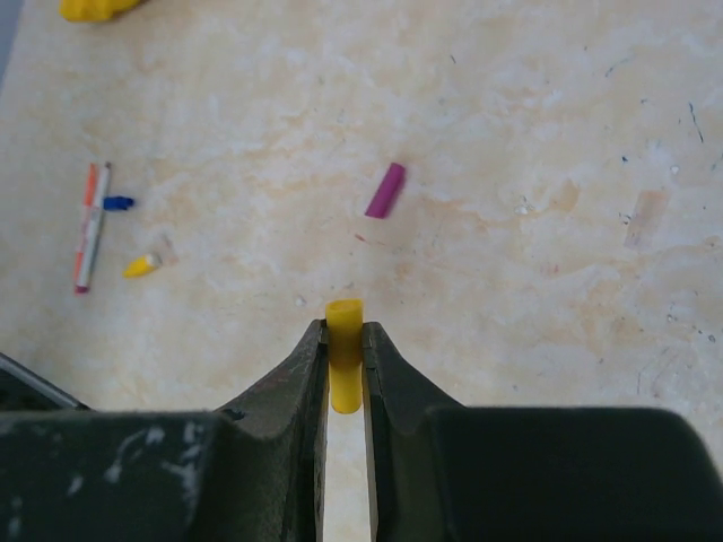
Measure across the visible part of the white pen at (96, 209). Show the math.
Actual size ≈ 13.7 cm
Edge pixels: (81, 293), (106, 162)
Size in pixels = sqrt((106 - 81)^2 + (293 - 162)^2) = 133 px
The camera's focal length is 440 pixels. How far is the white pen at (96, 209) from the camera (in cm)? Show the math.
Distance = focal length * actual size / size in pixels = 440 * 13.7 / 133 = 45.3 cm
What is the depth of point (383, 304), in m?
0.310
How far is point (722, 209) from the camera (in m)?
0.235
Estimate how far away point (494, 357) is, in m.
0.276
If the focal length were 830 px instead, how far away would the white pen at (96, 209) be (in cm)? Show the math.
Distance = focal length * actual size / size in pixels = 830 * 13.7 / 133 = 85.5 cm
